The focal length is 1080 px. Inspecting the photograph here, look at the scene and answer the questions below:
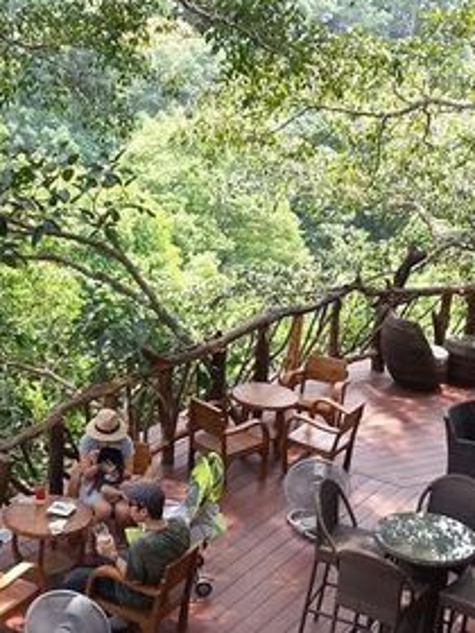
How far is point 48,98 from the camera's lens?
1124 centimetres

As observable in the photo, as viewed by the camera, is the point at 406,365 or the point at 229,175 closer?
the point at 406,365

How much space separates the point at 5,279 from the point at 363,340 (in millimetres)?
4486

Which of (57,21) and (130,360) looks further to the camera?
(57,21)

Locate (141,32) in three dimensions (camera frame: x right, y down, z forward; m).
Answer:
(-0.86, -2.55, 9.92)

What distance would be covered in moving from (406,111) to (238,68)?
477cm

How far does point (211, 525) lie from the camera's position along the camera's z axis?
5.73 meters

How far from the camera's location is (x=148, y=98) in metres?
29.9

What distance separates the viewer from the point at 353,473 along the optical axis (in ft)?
26.6

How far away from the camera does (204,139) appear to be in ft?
44.3

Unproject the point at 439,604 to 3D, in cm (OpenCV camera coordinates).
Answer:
(102, 146, 533)

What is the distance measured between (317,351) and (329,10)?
77.2ft

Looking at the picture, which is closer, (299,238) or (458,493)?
(458,493)

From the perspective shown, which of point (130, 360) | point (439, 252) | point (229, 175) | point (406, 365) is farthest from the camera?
point (229, 175)

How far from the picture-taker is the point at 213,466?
21.0 feet

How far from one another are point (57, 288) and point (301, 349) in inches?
189

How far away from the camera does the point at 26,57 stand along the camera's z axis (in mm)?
10668

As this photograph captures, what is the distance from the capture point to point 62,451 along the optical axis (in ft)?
21.6

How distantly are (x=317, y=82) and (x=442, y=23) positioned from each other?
185cm

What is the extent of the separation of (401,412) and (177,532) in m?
4.44

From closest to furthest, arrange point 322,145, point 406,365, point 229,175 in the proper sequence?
point 406,365, point 322,145, point 229,175

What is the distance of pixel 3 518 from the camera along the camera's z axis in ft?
19.5

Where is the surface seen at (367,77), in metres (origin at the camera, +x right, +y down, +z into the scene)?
(1.29, -2.34, 10.80)
